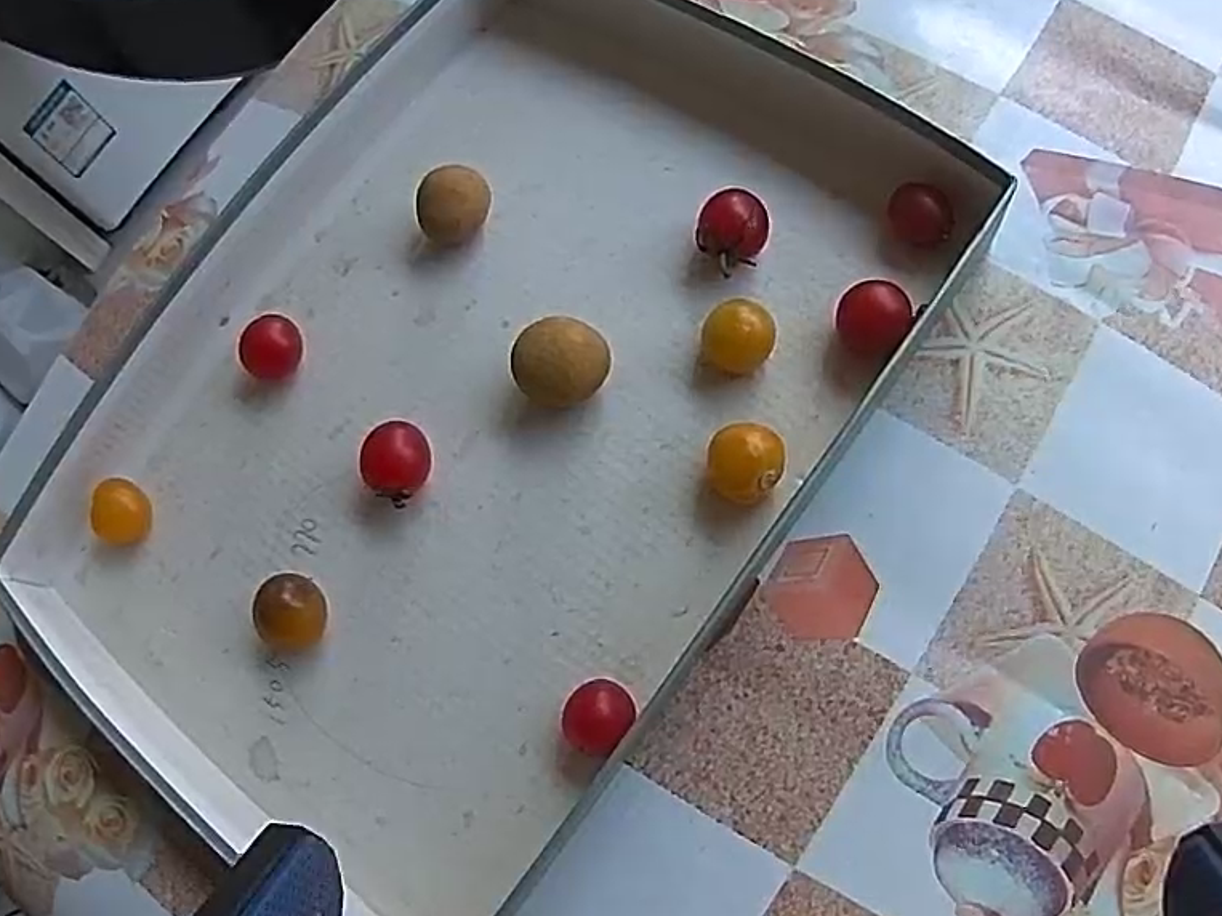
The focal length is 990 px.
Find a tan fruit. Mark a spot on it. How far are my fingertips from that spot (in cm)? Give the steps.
Where the fingertips would meet: pixel (757, 825), depth ≈ 12.9 cm
Tan fruit: pixel (554, 359), depth ≈ 26.9 cm
Ahead = object depth − fingertip depth = 26.9 − 12.9 = 14.0 cm
Right of the fingertips ≈ -5.6 cm
Down from the fingertips ≈ -9.1 cm
Straight-line distance = √(ahead² + right² + down²) = √(14.0² + (-5.6)² + (-9.1)²) = 17.6 cm
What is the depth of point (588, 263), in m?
0.301
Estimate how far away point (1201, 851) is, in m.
0.101
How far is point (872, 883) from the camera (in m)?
0.265
